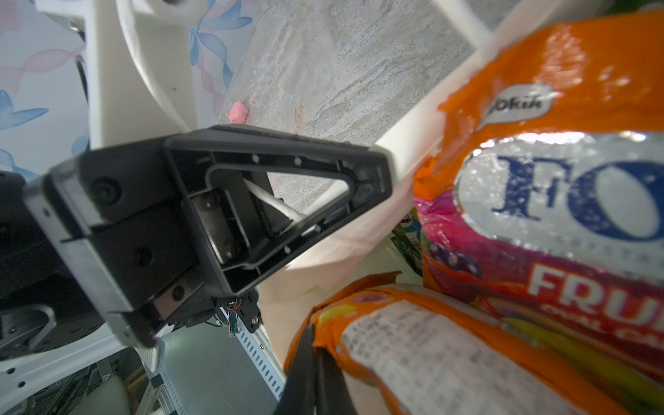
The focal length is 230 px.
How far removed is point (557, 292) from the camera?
0.072 m

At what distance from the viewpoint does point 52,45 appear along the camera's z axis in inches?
13.41

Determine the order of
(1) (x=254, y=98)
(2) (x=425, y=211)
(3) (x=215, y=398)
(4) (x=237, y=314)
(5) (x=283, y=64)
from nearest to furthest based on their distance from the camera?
(2) (x=425, y=211) → (5) (x=283, y=64) → (1) (x=254, y=98) → (4) (x=237, y=314) → (3) (x=215, y=398)

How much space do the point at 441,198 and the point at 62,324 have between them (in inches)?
8.79

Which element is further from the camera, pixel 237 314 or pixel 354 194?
pixel 237 314

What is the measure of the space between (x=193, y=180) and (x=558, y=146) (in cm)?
11.6

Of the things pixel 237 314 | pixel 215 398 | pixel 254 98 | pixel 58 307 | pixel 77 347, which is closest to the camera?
pixel 58 307

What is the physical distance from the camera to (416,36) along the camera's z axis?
305 mm

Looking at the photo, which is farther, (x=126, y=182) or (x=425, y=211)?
(x=425, y=211)

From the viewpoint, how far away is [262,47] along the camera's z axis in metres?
0.450

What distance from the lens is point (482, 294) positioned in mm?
93

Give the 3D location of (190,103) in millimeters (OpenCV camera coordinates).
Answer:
(-58, -45, 108)

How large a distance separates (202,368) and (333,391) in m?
0.667

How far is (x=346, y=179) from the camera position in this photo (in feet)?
0.266

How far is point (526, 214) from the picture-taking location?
73 mm

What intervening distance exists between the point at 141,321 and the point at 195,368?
65.6cm

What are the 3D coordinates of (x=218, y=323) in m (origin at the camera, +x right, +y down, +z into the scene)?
(-0.221, 0.251, 0.540)

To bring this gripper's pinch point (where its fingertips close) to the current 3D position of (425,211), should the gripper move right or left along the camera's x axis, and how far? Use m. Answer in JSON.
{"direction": "right", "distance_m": 0.047}

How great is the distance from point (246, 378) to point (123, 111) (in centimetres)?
55.4

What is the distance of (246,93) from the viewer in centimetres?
47.7

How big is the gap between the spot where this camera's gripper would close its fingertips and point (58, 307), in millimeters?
164

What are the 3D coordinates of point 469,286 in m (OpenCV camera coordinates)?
(0.064, 0.030, 0.095)

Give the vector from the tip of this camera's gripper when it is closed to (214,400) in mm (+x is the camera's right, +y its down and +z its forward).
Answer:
(-233, 378, 456)

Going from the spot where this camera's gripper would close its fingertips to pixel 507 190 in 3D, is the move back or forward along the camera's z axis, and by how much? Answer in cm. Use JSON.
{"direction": "back", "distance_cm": 1.9}

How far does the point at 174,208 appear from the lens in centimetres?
9.2

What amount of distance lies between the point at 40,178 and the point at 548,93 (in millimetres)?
147

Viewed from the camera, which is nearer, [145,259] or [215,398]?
[145,259]
